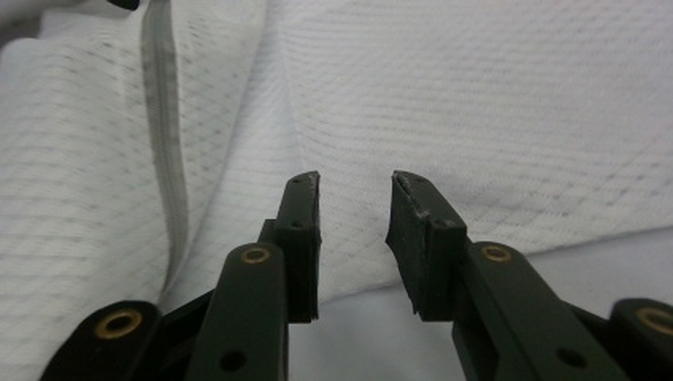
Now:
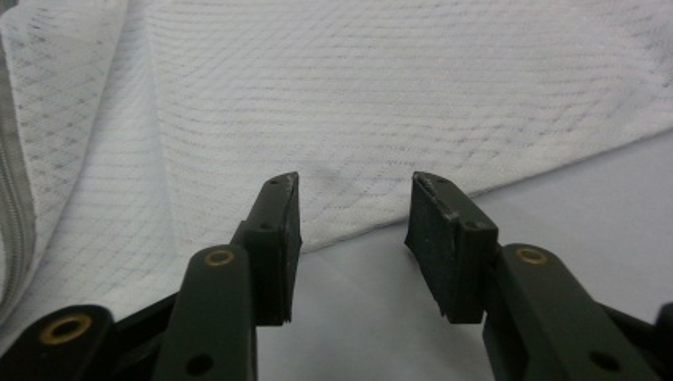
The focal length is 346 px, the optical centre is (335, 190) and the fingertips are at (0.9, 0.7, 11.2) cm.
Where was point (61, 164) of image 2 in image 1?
[208, 166]
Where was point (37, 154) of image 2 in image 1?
[191, 157]
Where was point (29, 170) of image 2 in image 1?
[185, 171]
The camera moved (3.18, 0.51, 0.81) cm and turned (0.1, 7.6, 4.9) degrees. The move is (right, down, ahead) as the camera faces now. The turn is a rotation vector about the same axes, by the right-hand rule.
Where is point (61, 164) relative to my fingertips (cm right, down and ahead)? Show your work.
In image 1: (208, 166)
Lens distortion: small
Without the rotation = (208, 166) rotated by (-0.1, -7.6, -4.9) degrees = (151, 179)
Disparity in x = 151 - 61 = 90 px
Pixels from centre = 151 - 335 = -184 px
Depth = (focal length * move right - pixels from centre * move ahead) / disparity = (346 * 3.18 - (-184) * 0.81) / 90 = (1100.28 - (-149.04)) / 90 = 1249.32 / 90 = 13.9 cm
Right of the camera: about -11.2 cm
Down from the camera: about -1.0 cm
Offset = (right, down, depth) - fingertips = (-11.2, -1.0, 13.9) - (0.9, 0.7, 11.2) = (-12.1, -1.7, 2.7) cm
Would the fingertips close on that exact spot? no
